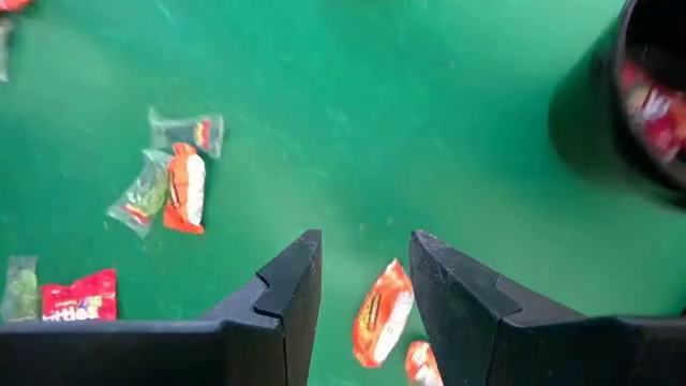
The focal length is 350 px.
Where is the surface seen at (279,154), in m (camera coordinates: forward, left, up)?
(0.305, 0.055, 0.032)

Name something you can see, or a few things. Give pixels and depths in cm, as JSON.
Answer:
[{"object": "orange candy", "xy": [375, 311], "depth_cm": 27.1}, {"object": "black cup", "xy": [643, 97], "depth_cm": 24.0}]

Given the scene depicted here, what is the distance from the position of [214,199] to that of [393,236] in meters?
0.161

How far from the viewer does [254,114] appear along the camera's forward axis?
310mm

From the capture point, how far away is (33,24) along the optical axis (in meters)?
0.352

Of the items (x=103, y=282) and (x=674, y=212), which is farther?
(x=103, y=282)

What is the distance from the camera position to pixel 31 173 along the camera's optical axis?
0.342 m

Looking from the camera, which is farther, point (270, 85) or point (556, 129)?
point (270, 85)

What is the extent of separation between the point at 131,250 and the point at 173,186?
0.084 meters

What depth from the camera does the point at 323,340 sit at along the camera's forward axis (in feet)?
0.953

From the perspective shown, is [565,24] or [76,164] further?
[76,164]

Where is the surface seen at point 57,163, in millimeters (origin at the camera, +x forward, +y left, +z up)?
(338, 280, 27)

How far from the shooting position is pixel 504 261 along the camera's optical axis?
275 millimetres

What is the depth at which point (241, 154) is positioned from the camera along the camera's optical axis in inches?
12.20

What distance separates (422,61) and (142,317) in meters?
0.338

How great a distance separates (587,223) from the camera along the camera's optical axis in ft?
0.876

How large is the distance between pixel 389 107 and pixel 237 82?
0.140 m

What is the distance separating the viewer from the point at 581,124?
8.28 inches
